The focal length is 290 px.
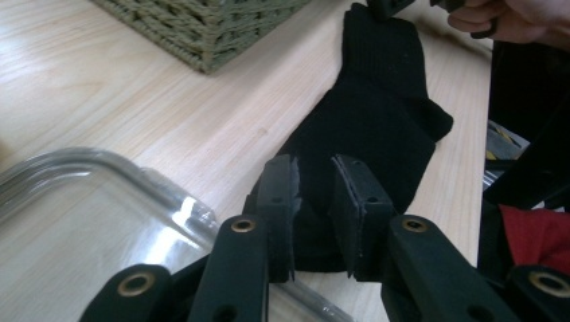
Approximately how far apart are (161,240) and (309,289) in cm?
6.9

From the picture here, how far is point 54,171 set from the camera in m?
0.126

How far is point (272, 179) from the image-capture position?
0.092 m

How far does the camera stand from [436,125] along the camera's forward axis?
216mm

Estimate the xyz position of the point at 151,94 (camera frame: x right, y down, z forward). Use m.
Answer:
(-0.077, -0.038, 0.166)

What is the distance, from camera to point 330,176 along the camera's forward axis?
0.163 m

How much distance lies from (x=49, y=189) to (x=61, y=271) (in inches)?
1.41

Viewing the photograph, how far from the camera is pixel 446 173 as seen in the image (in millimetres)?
210

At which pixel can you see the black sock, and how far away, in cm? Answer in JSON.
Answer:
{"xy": [375, 126], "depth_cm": 19.4}

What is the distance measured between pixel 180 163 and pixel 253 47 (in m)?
0.113

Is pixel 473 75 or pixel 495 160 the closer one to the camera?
pixel 473 75

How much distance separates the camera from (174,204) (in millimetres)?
135

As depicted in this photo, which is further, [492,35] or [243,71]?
[492,35]

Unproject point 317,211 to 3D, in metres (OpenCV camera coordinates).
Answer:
(0.016, 0.024, 0.141)

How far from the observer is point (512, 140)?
1.418 m

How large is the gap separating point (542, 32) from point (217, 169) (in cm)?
33.3

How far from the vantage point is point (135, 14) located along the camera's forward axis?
0.180 metres

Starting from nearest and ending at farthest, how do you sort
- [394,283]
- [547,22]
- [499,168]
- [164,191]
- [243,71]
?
[394,283] < [164,191] < [243,71] < [547,22] < [499,168]
